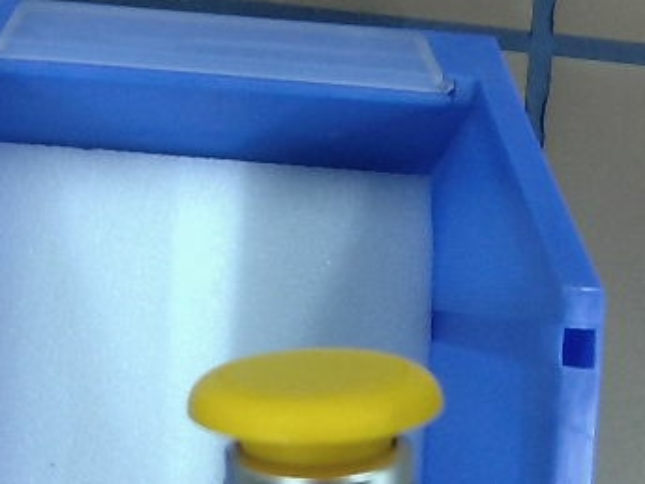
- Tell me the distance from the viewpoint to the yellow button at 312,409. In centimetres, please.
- Roughly 14.1 cm.
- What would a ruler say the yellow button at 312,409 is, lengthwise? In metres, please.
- Somewhere around 0.043 m.
